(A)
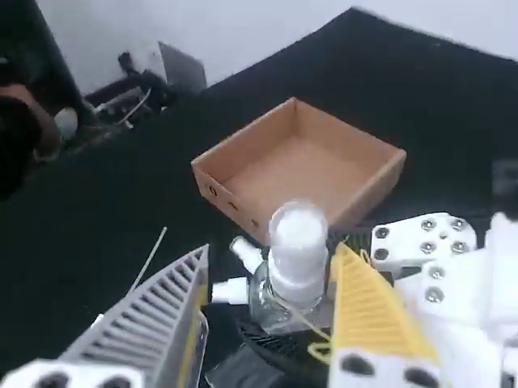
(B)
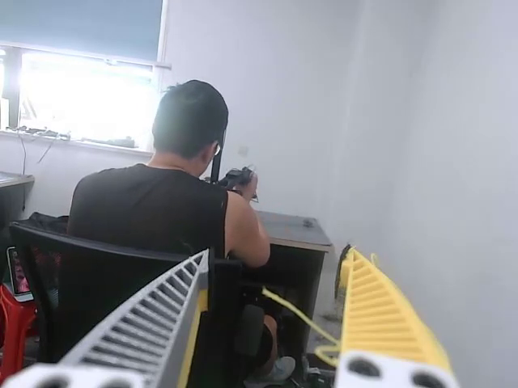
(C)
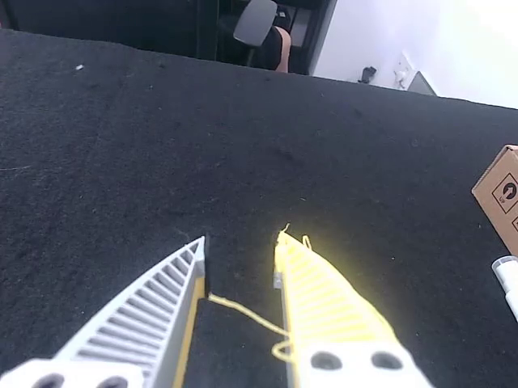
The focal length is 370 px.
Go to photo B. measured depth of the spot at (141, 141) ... 2.04m.
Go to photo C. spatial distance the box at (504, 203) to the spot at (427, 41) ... 1.35m.
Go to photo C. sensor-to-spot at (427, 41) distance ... 1.42m.
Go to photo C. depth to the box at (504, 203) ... 0.30m.
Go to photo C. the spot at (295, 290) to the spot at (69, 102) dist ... 0.29m.
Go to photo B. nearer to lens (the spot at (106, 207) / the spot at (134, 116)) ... The spot at (106, 207).
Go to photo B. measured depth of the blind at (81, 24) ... 1.92m.
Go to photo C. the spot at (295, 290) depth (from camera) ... 0.11m.
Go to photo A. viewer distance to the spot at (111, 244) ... 0.40m.
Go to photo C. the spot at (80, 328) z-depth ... 0.19m.
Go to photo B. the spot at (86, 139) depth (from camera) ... 2.05m.
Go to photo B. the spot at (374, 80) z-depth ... 1.70m.
